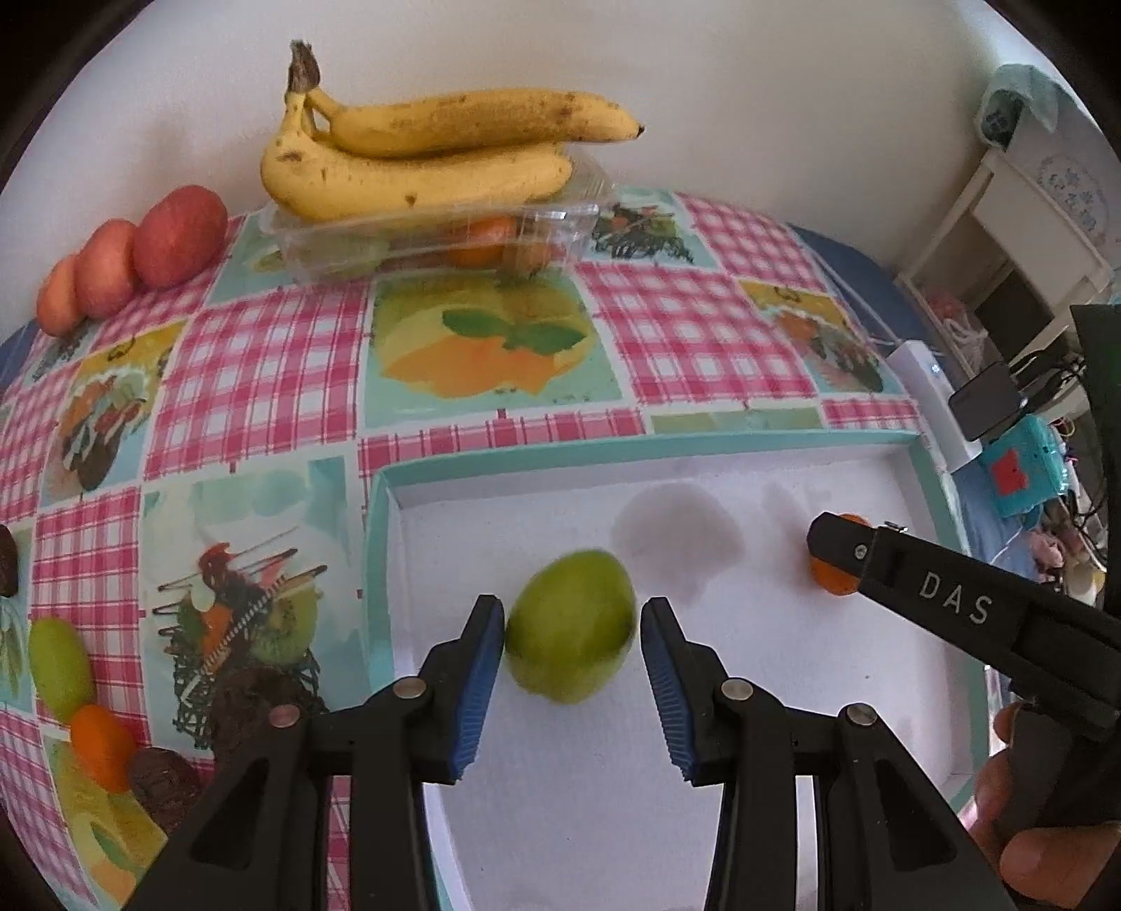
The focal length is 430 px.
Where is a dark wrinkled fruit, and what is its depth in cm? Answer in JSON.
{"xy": [246, 694], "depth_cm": 9.2}
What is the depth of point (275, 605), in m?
0.129
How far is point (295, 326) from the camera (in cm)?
17.5
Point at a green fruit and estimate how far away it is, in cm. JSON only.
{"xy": [569, 631], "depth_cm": 10.7}
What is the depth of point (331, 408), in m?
0.158
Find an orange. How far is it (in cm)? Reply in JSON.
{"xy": [838, 583], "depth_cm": 15.5}
